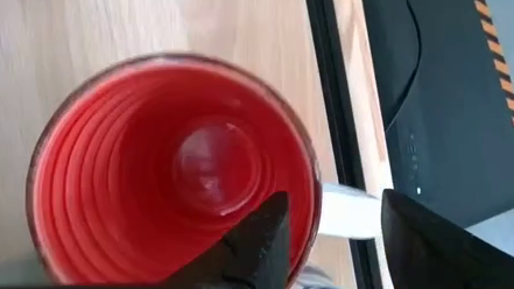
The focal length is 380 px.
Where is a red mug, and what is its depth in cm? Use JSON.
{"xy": [128, 185], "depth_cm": 15.4}
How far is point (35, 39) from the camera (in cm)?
20.4
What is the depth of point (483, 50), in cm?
110.7
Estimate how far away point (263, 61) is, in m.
0.220
